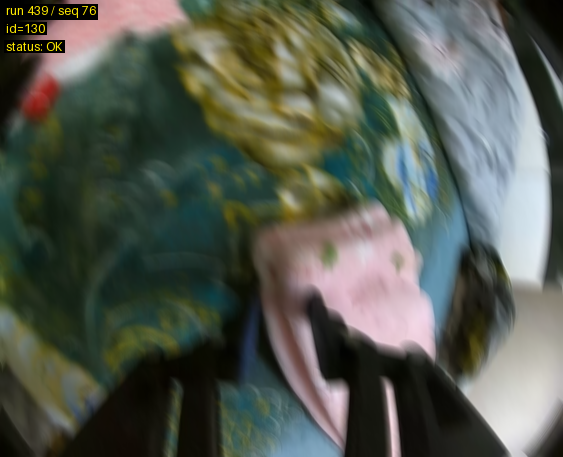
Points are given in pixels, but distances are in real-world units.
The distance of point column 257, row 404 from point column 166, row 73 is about 285 mm.
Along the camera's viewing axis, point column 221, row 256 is 145 mm out.
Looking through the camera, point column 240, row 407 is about 139 mm away.
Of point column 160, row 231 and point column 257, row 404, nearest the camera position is point column 160, row 231.
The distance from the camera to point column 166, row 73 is 115 mm.
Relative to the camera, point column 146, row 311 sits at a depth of 117 mm.
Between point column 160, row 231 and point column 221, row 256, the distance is 45 mm.
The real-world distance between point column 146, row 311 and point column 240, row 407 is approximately 109 mm.
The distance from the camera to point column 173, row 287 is 128 mm.
